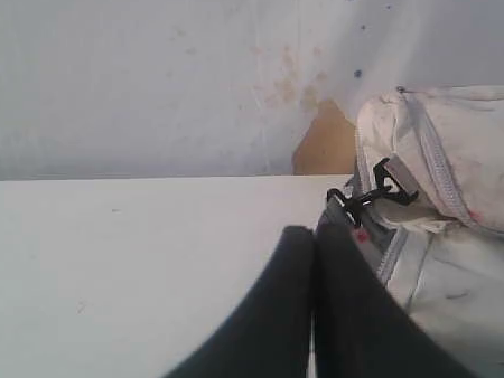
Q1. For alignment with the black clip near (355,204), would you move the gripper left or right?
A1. Right

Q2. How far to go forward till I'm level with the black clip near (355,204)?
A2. ~0.390 m

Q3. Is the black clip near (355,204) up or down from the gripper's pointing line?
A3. Down

